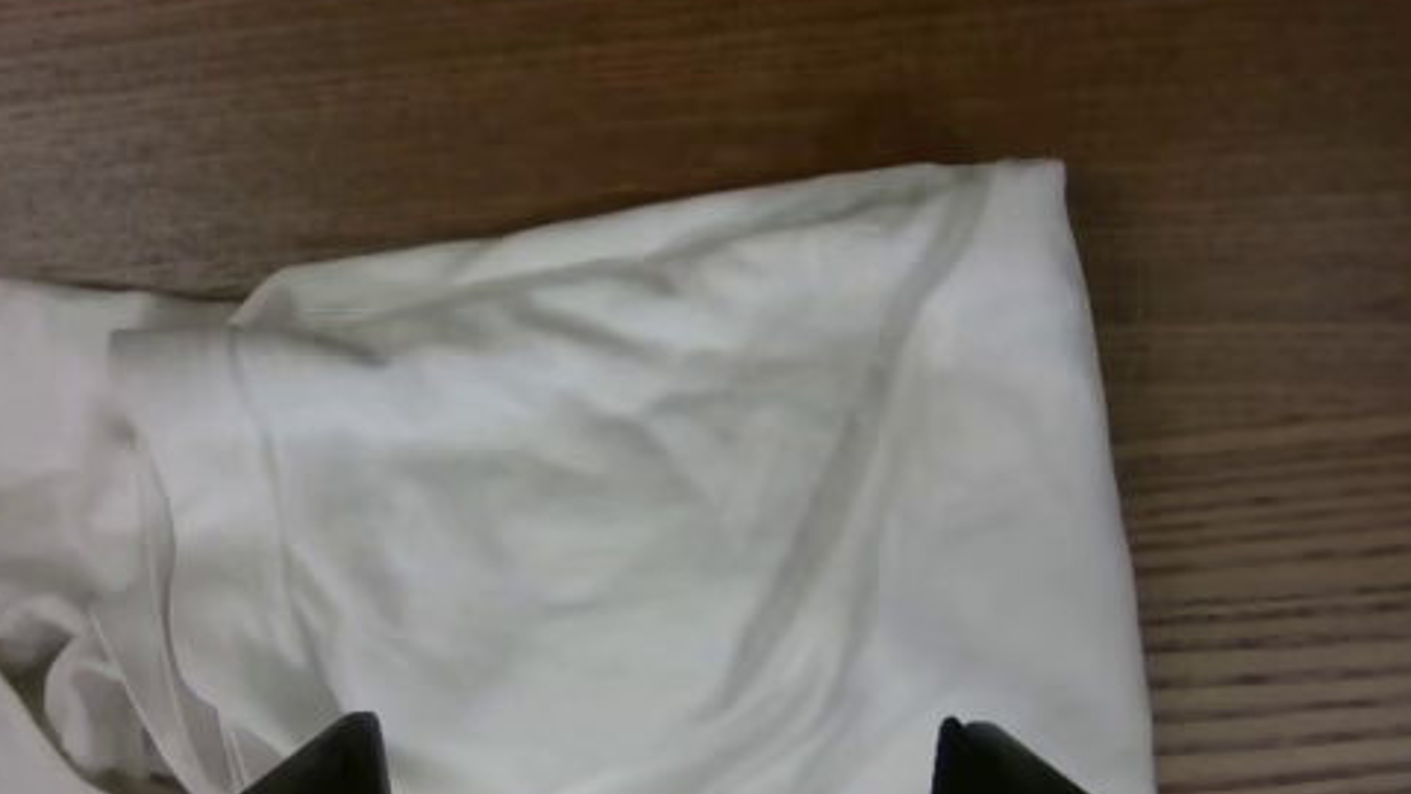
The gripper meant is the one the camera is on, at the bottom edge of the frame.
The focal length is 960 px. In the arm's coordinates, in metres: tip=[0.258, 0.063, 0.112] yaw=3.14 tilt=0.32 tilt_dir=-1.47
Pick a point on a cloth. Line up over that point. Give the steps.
Cloth: pixel (621, 492)
Going straight down, the gripper lands at: (702, 517)
Error right in the image ≈ -0.017 m
Error up in the image ≈ 0.005 m
Image right, in the arm's axes = (cos(yaw), sin(yaw)) = (cos(3.14), sin(3.14)) = (-1.000, 0.002)
Image up, in the arm's axes = (-sin(yaw), cos(yaw)) = (-0.002, -1.000)
Move = error right · image right + error up · image up = -0.017 · (-1.000, 0.002) + 0.005 · (-0.002, -1.000) = (0.017, -0.005) m
Target = tip + move = (0.258, 0.063) + (0.017, -0.005) = (0.275, 0.058) m
Distance to move = √(0.017² + (-0.005)²) = 0.018 m
Lined up already (within 0.02 m)? 0.018 < 0.02, so yes
